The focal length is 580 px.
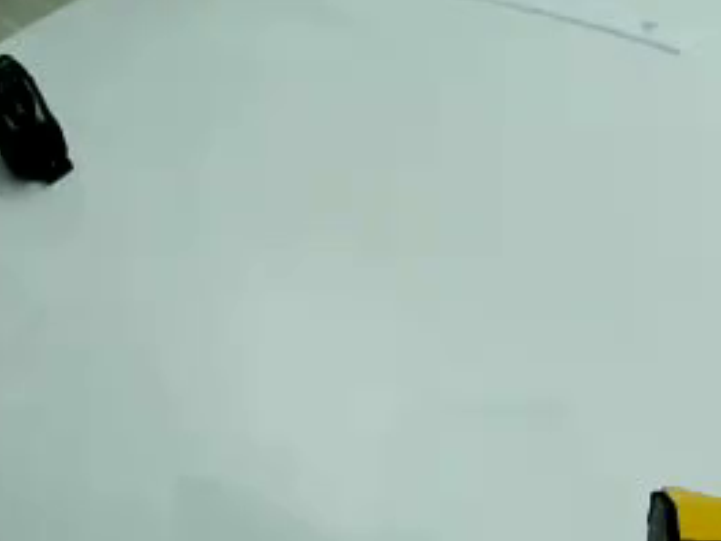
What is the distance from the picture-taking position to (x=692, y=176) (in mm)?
315

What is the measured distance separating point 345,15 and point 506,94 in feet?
0.64

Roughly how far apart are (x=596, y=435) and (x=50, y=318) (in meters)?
0.28

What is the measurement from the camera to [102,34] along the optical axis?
0.54 meters

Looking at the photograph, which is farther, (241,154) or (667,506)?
(241,154)

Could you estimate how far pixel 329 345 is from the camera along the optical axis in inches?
10.43

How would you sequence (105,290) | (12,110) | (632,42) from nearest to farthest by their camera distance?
1. (105,290)
2. (12,110)
3. (632,42)

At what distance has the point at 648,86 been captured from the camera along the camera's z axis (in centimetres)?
38.0

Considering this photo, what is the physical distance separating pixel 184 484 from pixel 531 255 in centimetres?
19.7

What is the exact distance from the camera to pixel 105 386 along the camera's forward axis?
25.7cm

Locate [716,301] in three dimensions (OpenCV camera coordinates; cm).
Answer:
(18.2, 2.0, 25.5)

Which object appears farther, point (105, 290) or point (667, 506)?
point (105, 290)

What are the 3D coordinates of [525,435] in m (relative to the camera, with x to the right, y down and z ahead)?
(0.068, 0.069, 0.226)

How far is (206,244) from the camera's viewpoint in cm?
31.4

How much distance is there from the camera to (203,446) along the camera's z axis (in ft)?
0.77

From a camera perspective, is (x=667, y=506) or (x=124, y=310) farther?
(x=124, y=310)

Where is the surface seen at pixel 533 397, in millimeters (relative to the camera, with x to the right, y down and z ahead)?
(74, 55, 237)

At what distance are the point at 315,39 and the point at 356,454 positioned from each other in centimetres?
36.3

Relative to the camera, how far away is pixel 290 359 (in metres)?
0.26

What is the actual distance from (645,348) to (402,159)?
180 mm

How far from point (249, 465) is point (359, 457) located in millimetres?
45

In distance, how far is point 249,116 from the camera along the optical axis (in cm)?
39.4

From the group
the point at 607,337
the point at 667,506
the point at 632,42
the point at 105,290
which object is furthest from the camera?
the point at 632,42
